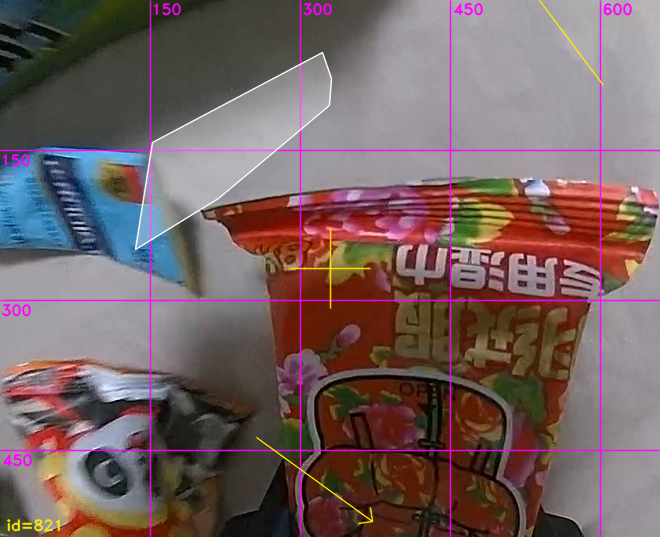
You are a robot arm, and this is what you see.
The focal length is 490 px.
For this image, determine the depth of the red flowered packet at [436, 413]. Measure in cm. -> about 7.2 centimetres
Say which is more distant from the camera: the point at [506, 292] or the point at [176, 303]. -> the point at [176, 303]
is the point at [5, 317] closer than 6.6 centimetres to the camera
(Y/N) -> N
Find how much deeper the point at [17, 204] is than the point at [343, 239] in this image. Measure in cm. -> about 4.9 centimetres
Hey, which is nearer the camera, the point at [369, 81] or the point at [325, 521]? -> the point at [325, 521]
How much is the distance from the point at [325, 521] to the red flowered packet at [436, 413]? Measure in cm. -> about 3.2 centimetres
